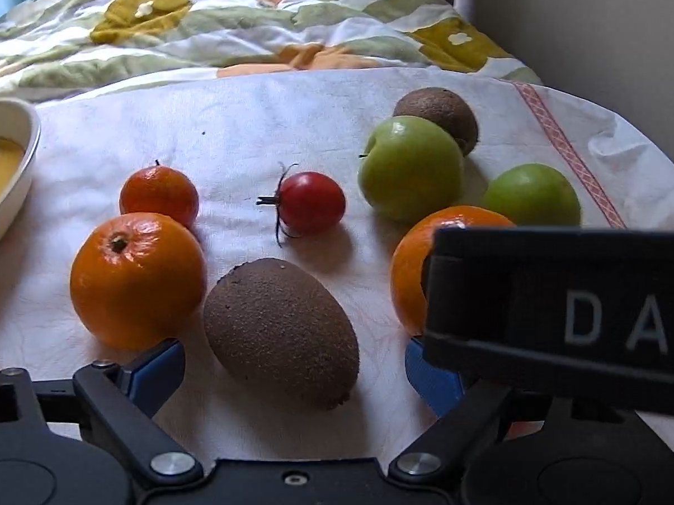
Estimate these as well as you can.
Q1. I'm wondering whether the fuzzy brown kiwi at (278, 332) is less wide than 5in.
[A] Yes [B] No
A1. A

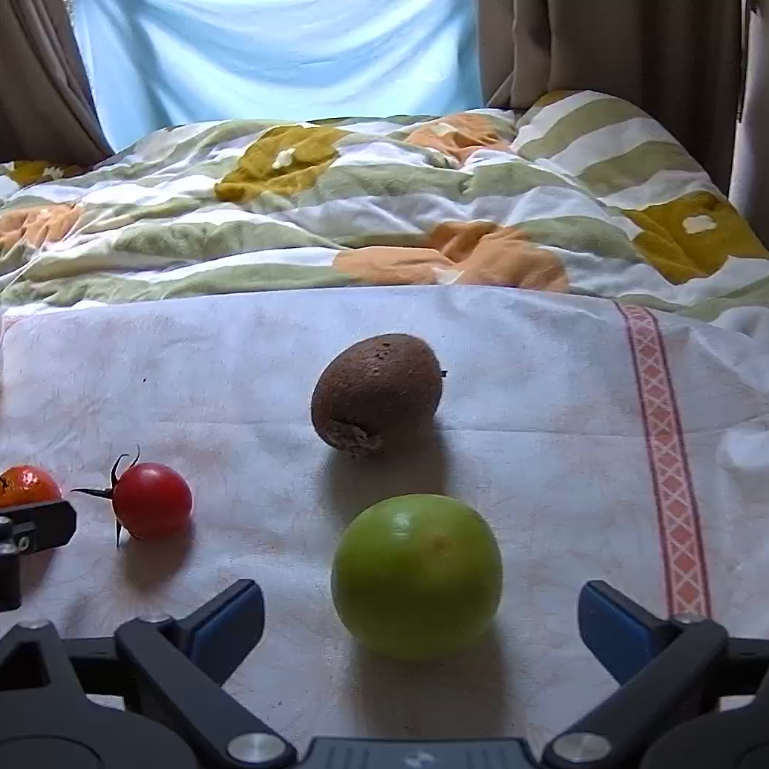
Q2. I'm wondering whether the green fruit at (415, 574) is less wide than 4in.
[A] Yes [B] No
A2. A

